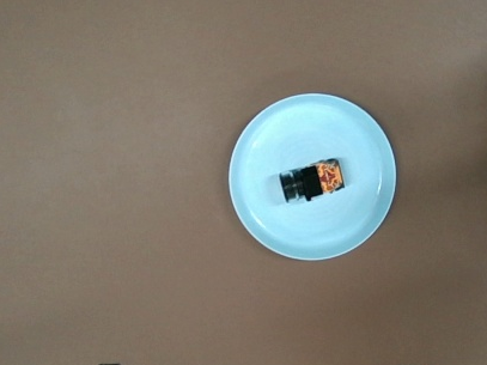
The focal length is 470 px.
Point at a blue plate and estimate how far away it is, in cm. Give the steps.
Location: (304, 129)
Opposite edges: (312, 93), (312, 259)
Apparent span = 259 - 93 = 166 px
Real span ~ 18.6 cm
Distance = focal length * real span / apparent span = 470 * 18.6 / 166 = 52.7 cm
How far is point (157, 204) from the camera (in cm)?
53.8
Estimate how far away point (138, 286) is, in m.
0.56
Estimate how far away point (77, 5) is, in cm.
49.4
